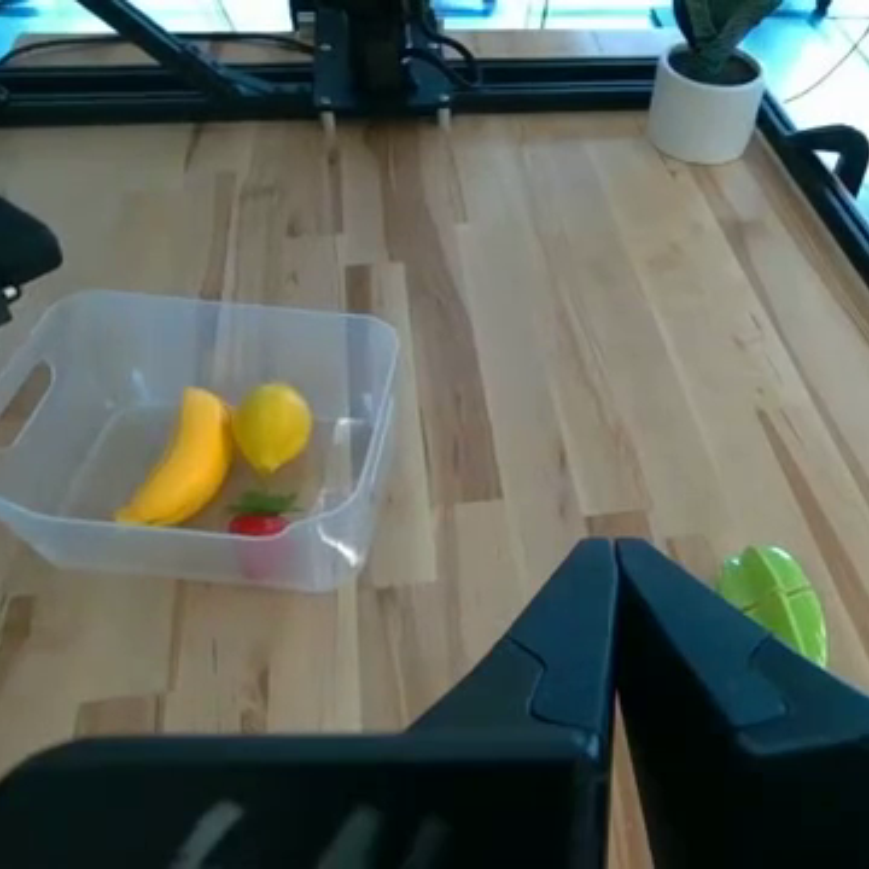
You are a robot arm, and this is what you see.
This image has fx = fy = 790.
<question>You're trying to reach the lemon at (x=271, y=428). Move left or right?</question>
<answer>Left!</answer>
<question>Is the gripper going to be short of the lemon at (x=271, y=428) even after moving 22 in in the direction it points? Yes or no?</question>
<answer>no</answer>
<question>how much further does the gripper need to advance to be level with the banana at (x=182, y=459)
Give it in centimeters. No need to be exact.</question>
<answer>30 cm more.</answer>
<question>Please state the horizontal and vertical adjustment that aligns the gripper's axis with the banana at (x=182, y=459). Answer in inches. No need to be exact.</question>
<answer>It's 8 in left and 4 in down in the gripper's frame.</answer>
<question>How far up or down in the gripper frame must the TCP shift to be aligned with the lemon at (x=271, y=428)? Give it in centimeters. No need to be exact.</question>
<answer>In the gripper frame, the vertical correction needed to align with the lemon at (x=271, y=428) is 9 cm down.</answer>
